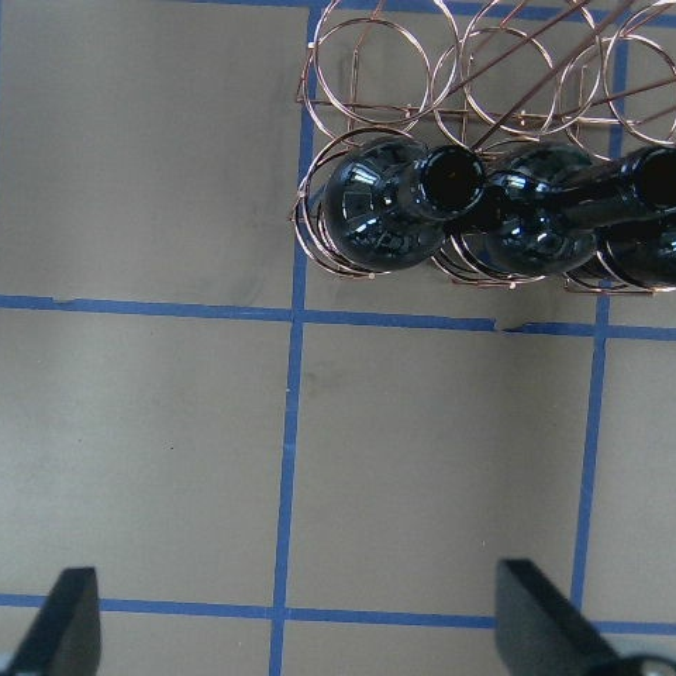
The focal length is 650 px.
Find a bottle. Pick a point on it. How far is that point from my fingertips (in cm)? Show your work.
Where the fingertips would meet: at (293, 578), depth ≈ 16.0 cm
Bottle: at (392, 193), depth ≈ 32.5 cm
Ahead = object depth − fingertip depth = 32.5 − 16.0 = 16.5 cm
Right of the fingertips ≈ 6.0 cm
Down from the fingertips ≈ -13.0 cm
Straight-line distance = √(ahead² + right² + down²) = √(16.5² + 6.0² + (-13.0)²) = 21.8 cm
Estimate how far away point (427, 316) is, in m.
0.504
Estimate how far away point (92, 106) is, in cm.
49.4
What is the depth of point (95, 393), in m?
0.508
